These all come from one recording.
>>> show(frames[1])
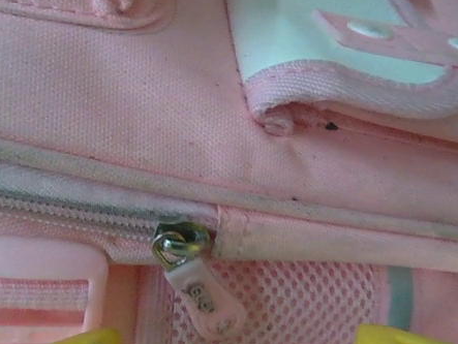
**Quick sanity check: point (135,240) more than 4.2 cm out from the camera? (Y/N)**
Y

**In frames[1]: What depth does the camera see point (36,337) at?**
9.6 cm

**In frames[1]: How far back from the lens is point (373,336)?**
8.0 cm

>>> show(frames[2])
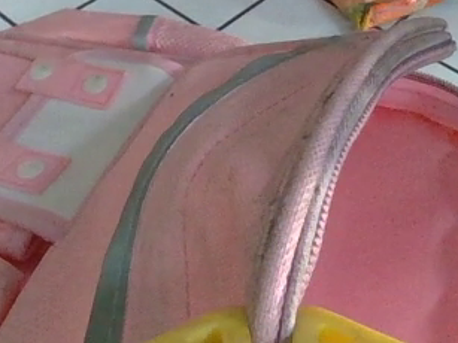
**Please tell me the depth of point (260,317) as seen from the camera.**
8.2 cm

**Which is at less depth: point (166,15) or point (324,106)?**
point (324,106)

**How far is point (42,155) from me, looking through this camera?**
27.7 cm

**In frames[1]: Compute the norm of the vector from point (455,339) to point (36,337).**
12.6 cm

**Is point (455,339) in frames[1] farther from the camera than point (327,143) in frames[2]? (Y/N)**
Y

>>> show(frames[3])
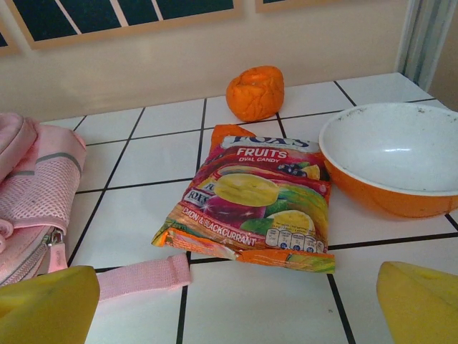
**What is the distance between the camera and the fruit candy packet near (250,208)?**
20.6 cm

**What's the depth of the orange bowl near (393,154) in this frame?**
23.7 cm

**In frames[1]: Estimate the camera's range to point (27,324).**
9.5 cm

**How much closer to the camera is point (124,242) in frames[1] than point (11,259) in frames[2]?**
15.8 cm

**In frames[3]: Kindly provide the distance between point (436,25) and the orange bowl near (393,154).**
28.8 cm

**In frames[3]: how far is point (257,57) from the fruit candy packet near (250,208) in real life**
32.1 cm

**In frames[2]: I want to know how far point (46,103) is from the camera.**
30.0 cm

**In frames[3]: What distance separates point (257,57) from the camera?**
44.6 cm

